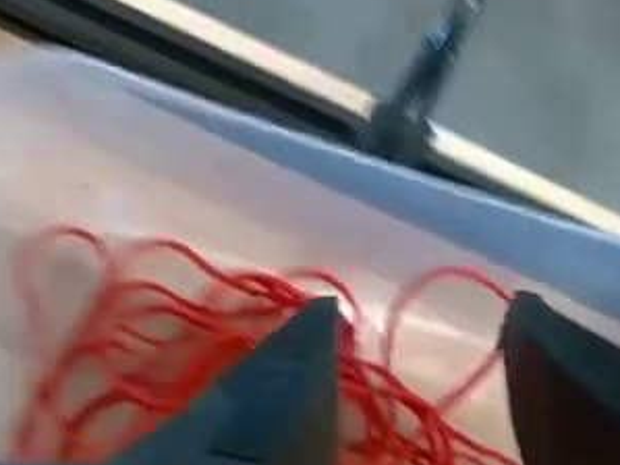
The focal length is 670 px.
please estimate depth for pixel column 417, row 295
Roughly 0.236 m.
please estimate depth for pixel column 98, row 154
Roughly 0.236 m.
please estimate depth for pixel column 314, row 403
Roughly 0.074 m.
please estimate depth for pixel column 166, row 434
Roughly 0.064 m.
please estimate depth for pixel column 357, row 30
Roughly 1.358 m.
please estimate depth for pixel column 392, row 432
Roughly 0.208 m.
